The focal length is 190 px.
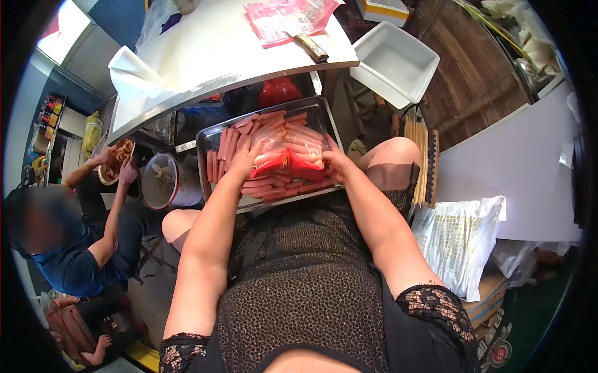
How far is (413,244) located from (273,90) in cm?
74.3

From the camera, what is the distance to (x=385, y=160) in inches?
16.30

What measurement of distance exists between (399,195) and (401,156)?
9.0 cm

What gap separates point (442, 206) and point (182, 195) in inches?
43.51

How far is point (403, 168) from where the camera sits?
396mm

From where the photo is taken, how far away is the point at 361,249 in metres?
0.41

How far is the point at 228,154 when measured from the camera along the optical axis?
61.7 centimetres

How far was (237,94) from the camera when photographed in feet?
2.93

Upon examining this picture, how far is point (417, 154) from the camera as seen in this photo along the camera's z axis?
395 millimetres

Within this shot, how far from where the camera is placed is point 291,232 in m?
0.44

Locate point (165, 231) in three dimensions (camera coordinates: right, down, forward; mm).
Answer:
(-350, 136, 412)

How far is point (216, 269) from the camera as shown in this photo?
0.28 m

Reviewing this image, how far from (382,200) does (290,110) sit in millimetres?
436

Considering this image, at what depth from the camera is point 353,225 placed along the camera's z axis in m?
0.45

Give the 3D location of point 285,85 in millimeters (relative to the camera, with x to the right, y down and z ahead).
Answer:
(-47, -399, 735)

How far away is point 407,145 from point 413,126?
31.8 centimetres

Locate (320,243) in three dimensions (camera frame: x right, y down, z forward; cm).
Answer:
(5.1, 13.3, 39.0)
